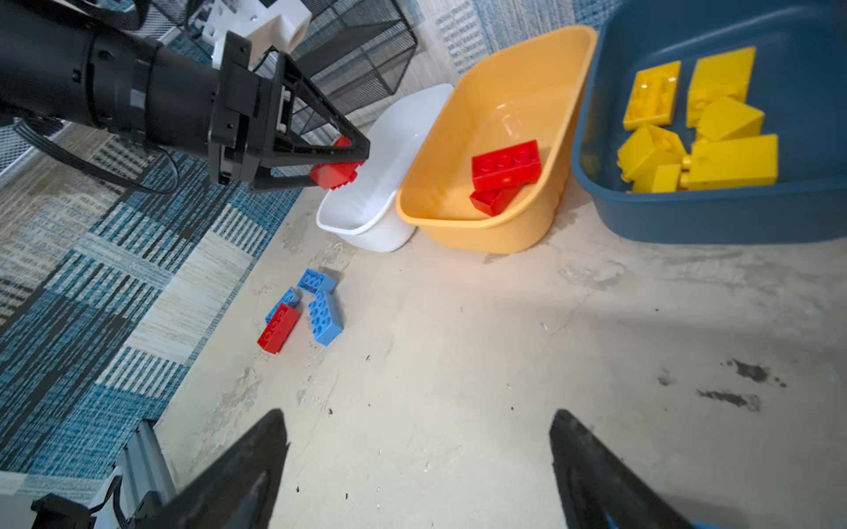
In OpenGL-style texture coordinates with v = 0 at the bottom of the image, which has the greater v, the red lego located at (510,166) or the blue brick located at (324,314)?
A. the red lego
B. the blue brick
A
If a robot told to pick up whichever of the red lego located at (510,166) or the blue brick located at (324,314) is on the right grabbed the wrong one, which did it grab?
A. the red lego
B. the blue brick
B
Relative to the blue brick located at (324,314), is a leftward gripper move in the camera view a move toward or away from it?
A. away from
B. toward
B
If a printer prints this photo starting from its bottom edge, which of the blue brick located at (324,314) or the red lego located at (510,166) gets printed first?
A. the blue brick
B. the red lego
A
